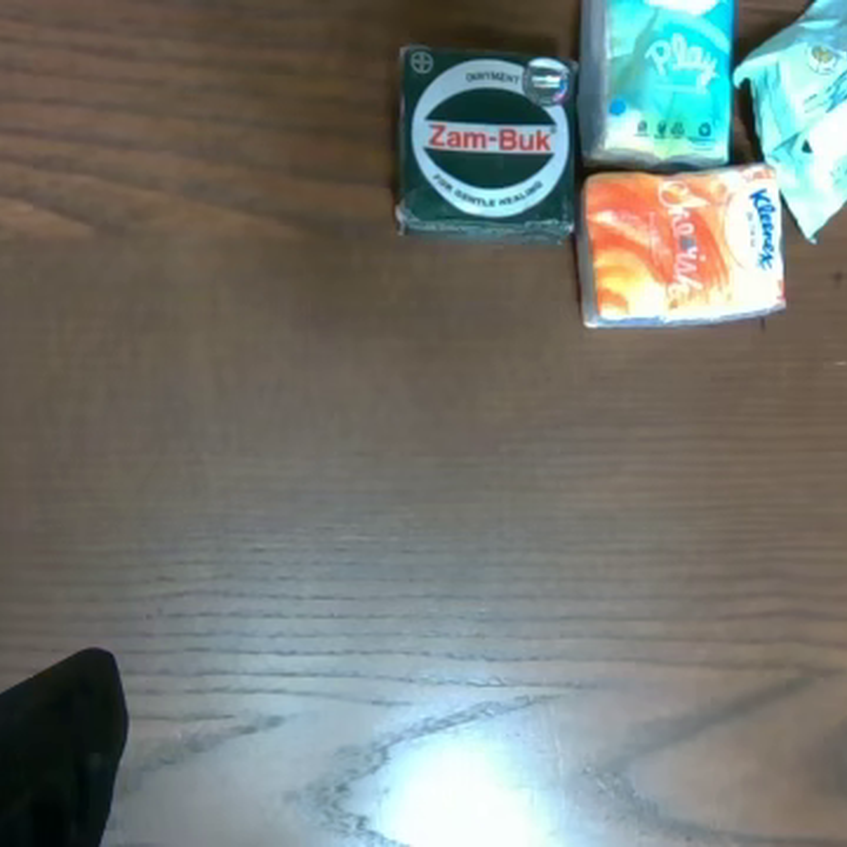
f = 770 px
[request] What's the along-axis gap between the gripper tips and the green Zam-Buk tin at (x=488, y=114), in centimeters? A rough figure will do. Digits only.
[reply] 22
